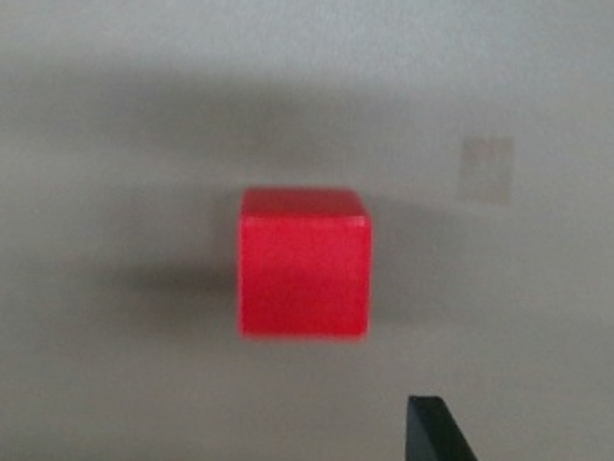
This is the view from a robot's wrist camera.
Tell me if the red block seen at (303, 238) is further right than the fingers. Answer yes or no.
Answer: Yes.
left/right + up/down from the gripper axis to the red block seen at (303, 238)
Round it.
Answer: 0.03 meters right, then 0.02 meters up.
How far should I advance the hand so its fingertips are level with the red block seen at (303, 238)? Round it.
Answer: Approximately 0.10 meters.
